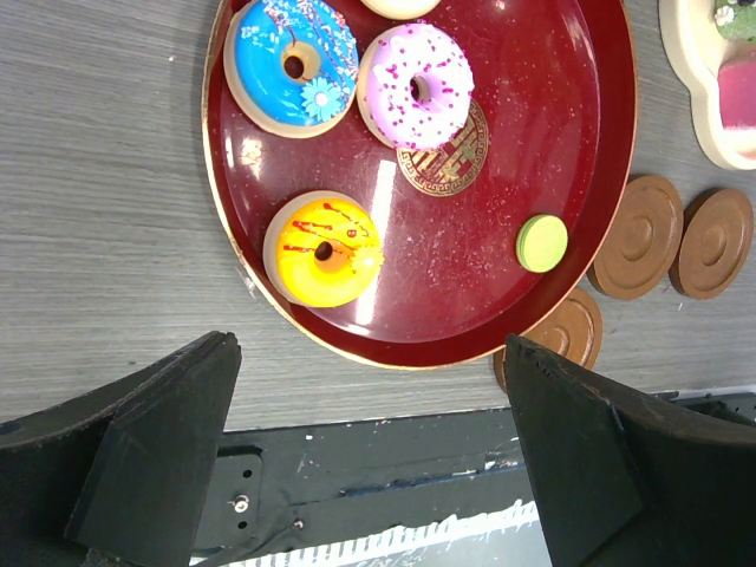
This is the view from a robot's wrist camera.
To make space for a caption beside the blue donut at (277, 24), away from the gold emblem, should the image be padded on the right or left edge? Left.
If the photo were read like a map with north at the top, which of the gold emblem or the blue donut at (277, 24) would be further south? The gold emblem.
Going straight to the gold emblem from the blue donut at (277, 24), does the wrist move toward the image's right or left side? Right.
